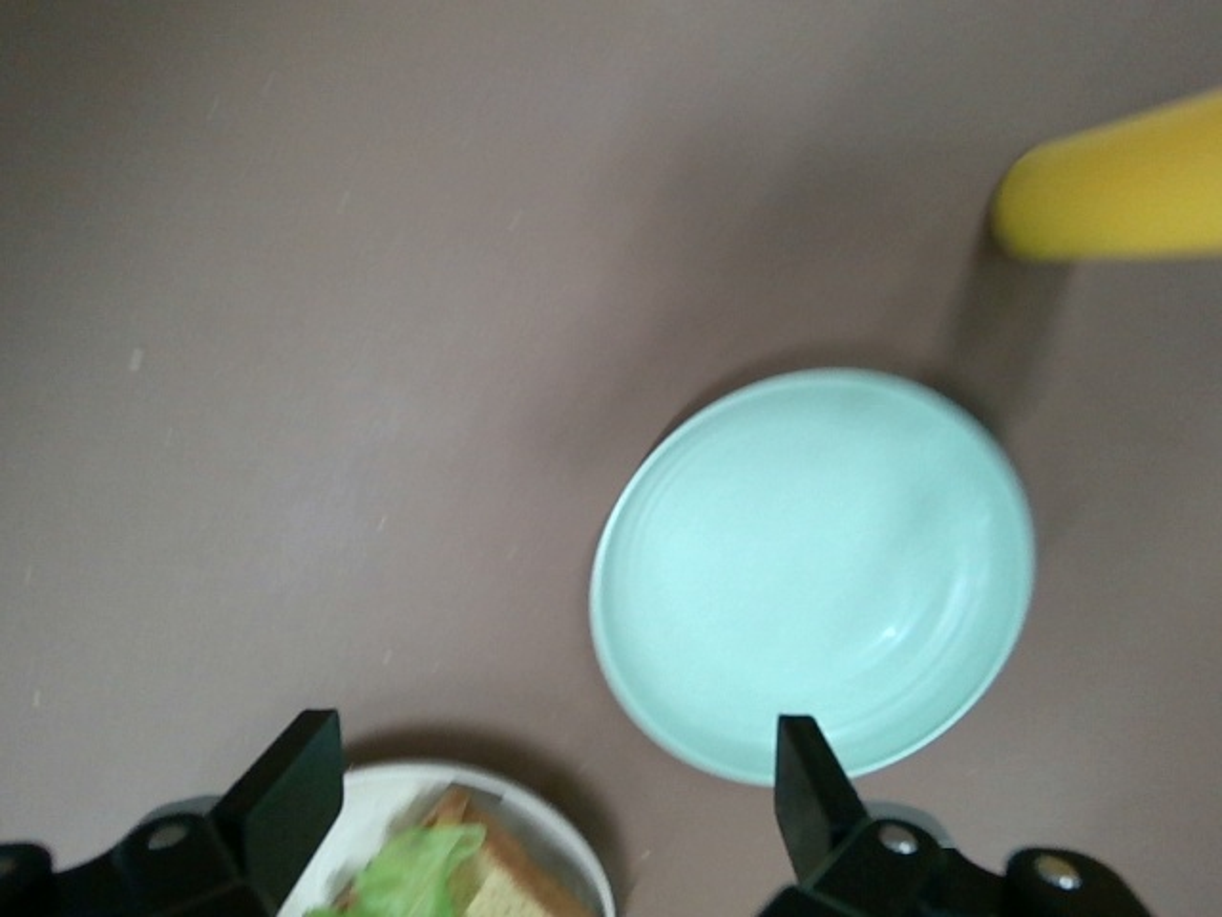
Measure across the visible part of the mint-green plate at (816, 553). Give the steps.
True size ≈ 19.9 cm
Edge pixels: (591, 594), (1032, 555)
Size in pixels = √((1032 - 591)² + (594 - 555)²) = 443 px
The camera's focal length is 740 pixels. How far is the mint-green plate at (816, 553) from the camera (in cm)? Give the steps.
Distance = focal length · true size / size in pixels = 740 · 19.9 / 443 = 33.2 cm
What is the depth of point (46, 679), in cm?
36.0
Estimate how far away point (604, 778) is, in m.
0.38
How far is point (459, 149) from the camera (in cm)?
30.4
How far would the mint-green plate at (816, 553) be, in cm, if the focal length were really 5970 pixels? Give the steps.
Distance = focal length · true size / size in pixels = 5970 · 19.9 / 443 = 268.2 cm
